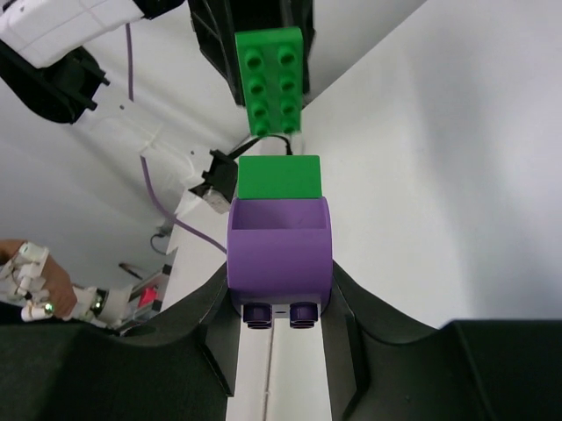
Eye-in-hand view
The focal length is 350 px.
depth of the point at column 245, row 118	37.8 inches
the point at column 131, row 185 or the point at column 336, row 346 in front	the point at column 336, row 346
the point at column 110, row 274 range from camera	74.5 inches
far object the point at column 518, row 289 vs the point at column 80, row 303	the point at column 80, row 303
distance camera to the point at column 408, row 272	15.0 inches
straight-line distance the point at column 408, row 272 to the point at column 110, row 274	74.6 inches
